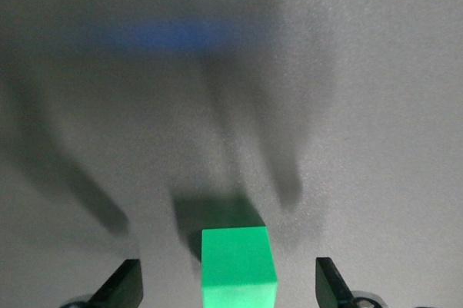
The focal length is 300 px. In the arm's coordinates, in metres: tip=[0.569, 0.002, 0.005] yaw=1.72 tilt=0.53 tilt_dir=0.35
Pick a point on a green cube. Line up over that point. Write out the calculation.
Green cube: at (237, 276)
Spot straight below the gripper: (229, 277)
Error right in the picture ≈ 0.003 m
Error up in the picture ≈ 0.026 m
Picture right, in the arm's axes = (cos(yaw), sin(yaw)) = (cos(1.72), sin(1.72)) = (-0.149, 0.989)
Picture up, in the arm's axes = (-sin(yaw), cos(yaw)) = (-0.989, -0.149)
Move = error right · picture right + error up · picture up = 0.003 · (-0.149, 0.989) + 0.026 · (-0.989, -0.149) = (-0.026, -0.001) m
New position = tip + move = (0.569, 0.002) + (-0.026, -0.001) = (0.543, 0.001) m
Length of the move = √((-0.026)² + (-0.001)²) = 0.026 m
Already lined up (within 0.02 m)? 0.026 ≥ 0.02, so no
